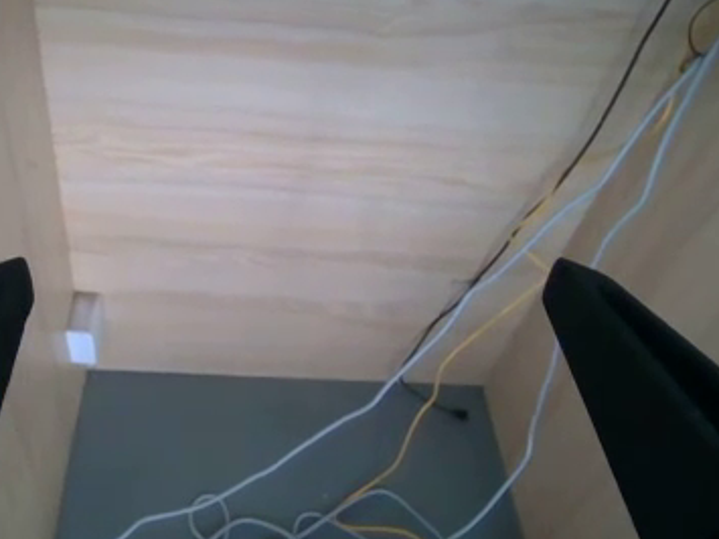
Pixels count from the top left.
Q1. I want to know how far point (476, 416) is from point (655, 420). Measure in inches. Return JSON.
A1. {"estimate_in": 45.7}

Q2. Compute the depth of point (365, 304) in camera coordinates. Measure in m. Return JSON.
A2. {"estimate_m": 1.102}

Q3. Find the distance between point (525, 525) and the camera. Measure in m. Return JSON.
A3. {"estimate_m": 1.115}

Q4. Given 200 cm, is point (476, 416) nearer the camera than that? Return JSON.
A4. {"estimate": true}

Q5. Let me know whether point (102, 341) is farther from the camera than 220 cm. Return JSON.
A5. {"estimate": false}

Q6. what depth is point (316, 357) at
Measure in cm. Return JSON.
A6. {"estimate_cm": 117.6}

